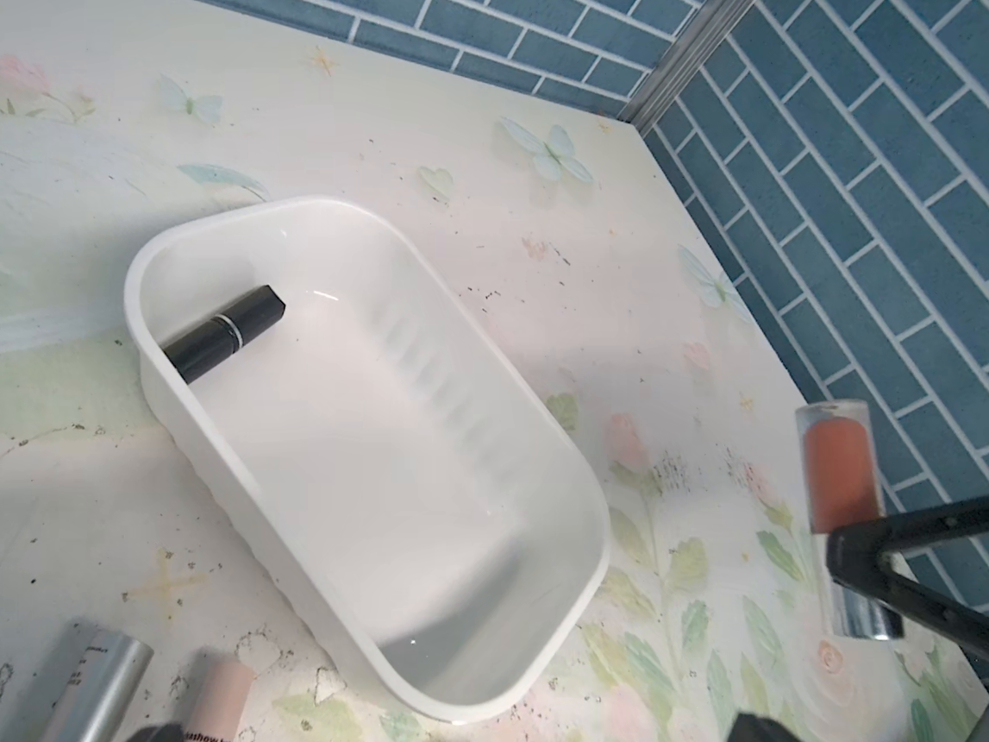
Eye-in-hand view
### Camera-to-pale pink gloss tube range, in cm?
22.5

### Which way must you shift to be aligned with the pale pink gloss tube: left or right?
left

